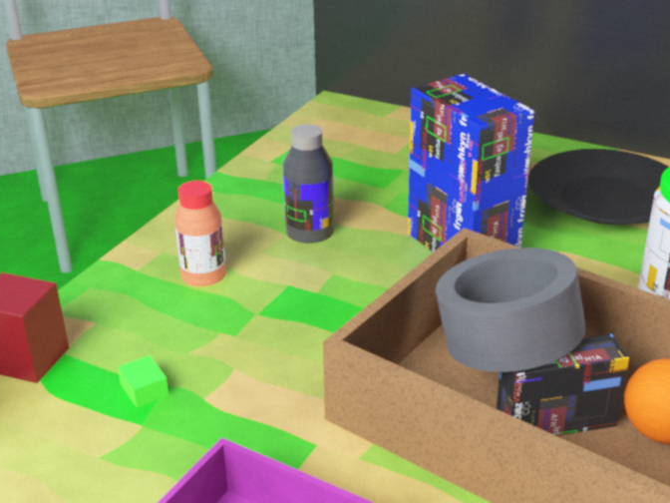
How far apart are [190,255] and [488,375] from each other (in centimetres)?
29.2

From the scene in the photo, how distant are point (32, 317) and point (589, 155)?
63.0cm

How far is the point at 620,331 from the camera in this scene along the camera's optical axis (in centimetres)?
80.7

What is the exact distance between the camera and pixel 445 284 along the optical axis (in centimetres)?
75.4

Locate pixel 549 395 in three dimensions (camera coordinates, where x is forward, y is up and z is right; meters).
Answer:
(0.730, -0.104, 0.156)

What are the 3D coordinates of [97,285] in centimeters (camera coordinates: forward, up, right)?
(93.9, -3.2, -22.2)

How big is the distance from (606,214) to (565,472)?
17.41 inches

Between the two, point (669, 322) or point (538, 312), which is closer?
point (538, 312)

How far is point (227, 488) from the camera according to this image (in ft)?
2.33

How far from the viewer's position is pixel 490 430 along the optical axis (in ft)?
2.20

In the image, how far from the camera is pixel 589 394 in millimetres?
738

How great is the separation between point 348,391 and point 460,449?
0.10m

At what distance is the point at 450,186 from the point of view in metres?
0.92

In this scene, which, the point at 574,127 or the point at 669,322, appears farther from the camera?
the point at 574,127

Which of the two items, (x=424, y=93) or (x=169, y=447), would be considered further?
(x=424, y=93)

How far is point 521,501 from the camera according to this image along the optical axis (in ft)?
2.24

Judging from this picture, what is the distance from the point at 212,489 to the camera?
0.69 meters
